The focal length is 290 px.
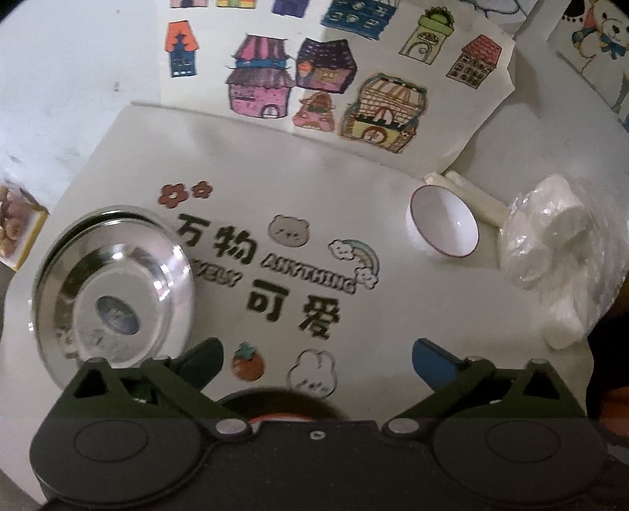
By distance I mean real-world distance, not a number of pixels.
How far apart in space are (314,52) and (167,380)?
292 mm

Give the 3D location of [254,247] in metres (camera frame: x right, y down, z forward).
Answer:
(-0.059, -0.022, 0.264)

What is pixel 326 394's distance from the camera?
0.23 m

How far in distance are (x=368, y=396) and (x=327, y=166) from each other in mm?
244

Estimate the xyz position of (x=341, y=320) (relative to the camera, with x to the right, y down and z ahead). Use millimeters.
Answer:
(20, 43, 255)

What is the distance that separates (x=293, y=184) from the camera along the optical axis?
0.30 m

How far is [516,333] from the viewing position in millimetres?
291

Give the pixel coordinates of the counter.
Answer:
[71,98]

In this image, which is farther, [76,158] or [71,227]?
[76,158]

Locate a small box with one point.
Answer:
(18, 224)

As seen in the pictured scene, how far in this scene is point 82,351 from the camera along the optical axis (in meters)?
0.18

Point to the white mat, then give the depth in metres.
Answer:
(354,204), 0.308 metres

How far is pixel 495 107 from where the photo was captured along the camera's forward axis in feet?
0.76

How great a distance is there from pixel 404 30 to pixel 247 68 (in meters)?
0.17

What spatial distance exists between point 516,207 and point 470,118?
0.369ft

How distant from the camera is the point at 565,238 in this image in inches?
9.19

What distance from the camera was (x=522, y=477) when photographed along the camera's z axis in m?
0.03

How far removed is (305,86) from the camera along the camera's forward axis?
0.878 ft

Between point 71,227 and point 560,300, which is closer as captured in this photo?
point 71,227

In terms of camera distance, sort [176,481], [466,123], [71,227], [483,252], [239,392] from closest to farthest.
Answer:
1. [176,481]
2. [239,392]
3. [71,227]
4. [466,123]
5. [483,252]
